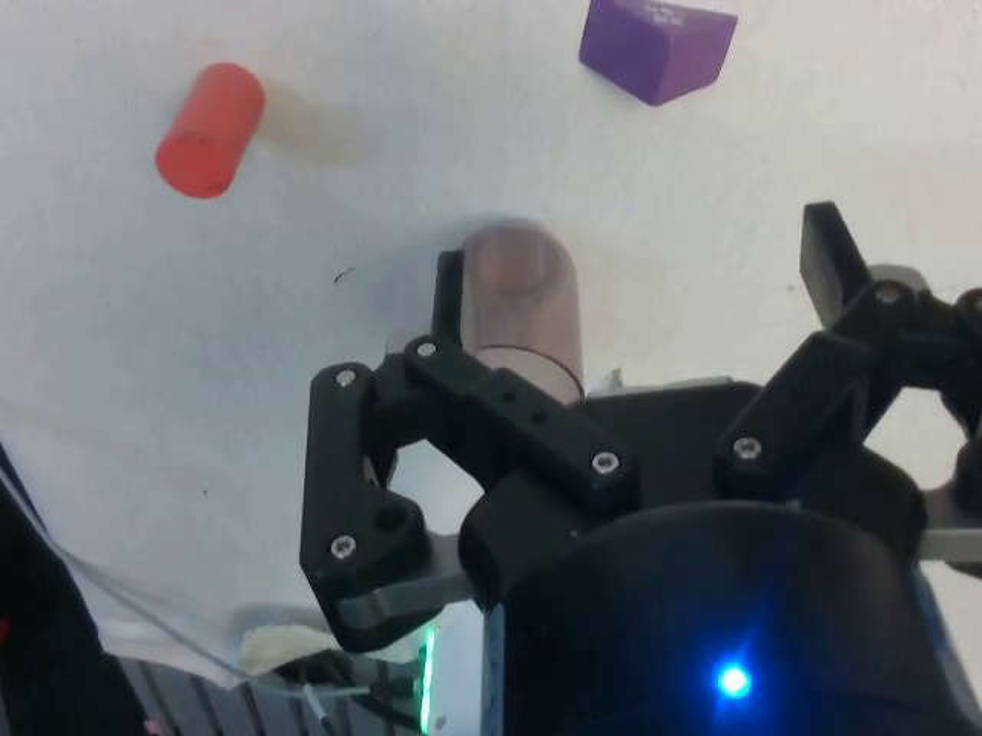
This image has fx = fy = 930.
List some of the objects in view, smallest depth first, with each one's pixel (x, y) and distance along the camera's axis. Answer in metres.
- purple block: [659, 52], 0.350 m
- red cylinder: [203, 149], 0.355 m
- translucent pink bottle: [520, 315], 0.388 m

